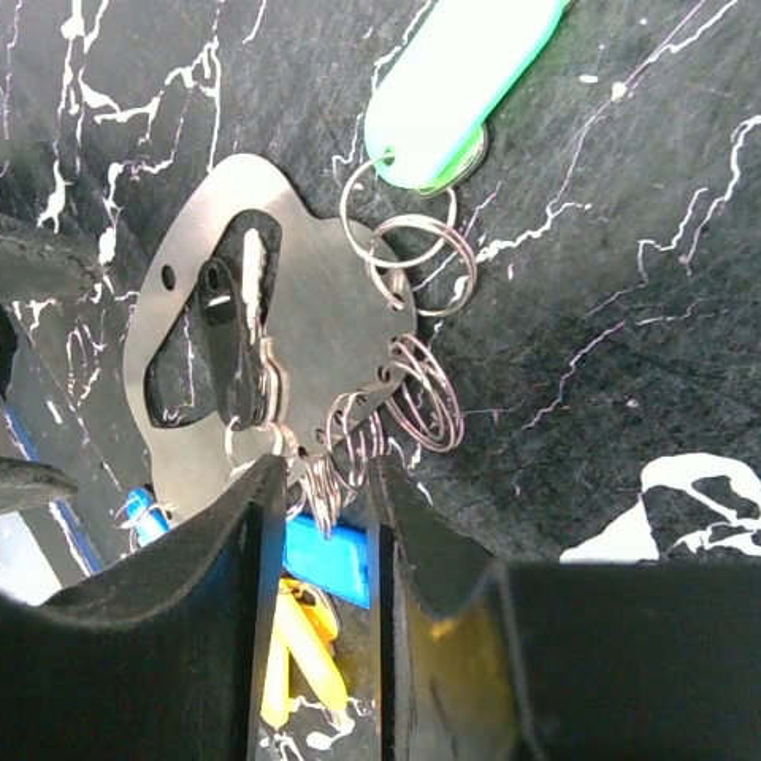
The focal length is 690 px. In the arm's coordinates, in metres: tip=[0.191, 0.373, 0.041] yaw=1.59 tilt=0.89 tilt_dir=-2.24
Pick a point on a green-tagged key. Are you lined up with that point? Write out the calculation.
Green-tagged key: pixel (481, 38)
Where the gripper would land if lowered straight down: (392, 435)
Offset right in the picture ≈ 0.023 m
Offset up in the picture ≈ 0.085 m
Picture right, in the arm's axes = (cos(yaw), sin(yaw)) = (cos(1.59), sin(1.59)) = (-0.019, 1.000)
Picture up, in the arm's axes = (-sin(yaw), cos(yaw)) = (-1.000, -0.019)
Move = offset right × picture right + offset up × picture up = 0.023 × (-0.019, 1.000) + 0.085 × (-1.000, -0.019) = (-0.085, 0.021) m
New position = tip + move = (0.191, 0.373) + (-0.085, 0.021) = (0.106, 0.394) m
Length of the move = √((-0.085)² + 0.021²) = 0.088 m
Lined up (within 0.02 m)? 0.088 ≥ 0.02, so no
